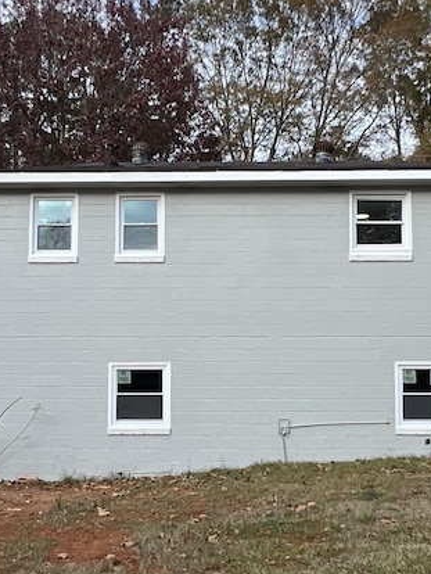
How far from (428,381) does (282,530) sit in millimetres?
6196

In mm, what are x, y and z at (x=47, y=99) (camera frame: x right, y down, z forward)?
(-5357, -5959, 23909)

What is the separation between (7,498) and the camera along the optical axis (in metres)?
10.4

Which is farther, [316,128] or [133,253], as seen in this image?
[316,128]

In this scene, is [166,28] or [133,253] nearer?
[133,253]

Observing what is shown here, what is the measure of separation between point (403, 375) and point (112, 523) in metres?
6.52

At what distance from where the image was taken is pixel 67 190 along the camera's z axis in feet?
43.6

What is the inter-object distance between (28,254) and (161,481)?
4717 mm

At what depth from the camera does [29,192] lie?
1335cm

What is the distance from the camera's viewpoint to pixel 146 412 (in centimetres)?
1270

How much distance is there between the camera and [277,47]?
26.4 metres

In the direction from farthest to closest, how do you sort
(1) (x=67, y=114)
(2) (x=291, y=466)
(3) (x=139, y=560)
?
(1) (x=67, y=114), (2) (x=291, y=466), (3) (x=139, y=560)

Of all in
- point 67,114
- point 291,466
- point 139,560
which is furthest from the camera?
point 67,114

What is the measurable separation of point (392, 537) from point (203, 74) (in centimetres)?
2231

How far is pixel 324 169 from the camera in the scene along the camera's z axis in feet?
42.5

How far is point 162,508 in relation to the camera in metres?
8.94

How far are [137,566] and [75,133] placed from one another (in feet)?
62.8

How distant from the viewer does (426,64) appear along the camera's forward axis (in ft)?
81.8

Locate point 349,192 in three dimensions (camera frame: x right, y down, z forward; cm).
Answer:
(243, -170, 1328)

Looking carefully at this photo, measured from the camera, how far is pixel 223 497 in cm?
951

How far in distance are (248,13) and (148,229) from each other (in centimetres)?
1652

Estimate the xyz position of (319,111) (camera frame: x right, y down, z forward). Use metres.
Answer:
(3.57, -5.97, 25.44)

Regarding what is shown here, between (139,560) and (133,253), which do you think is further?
(133,253)
